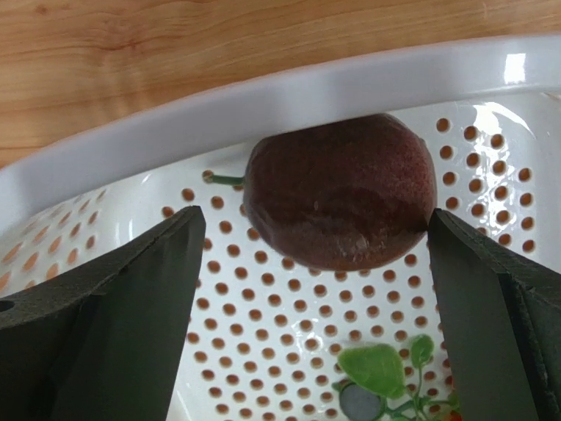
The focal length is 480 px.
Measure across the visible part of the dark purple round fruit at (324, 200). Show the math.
Real span ≈ 6.3 cm
Edge pixels: (247, 216), (434, 179)
Span in the image = √((434 - 247)² + (216 - 179)²) = 191 px
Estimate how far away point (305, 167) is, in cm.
14.5
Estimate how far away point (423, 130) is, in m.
0.195
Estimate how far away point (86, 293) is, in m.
0.081
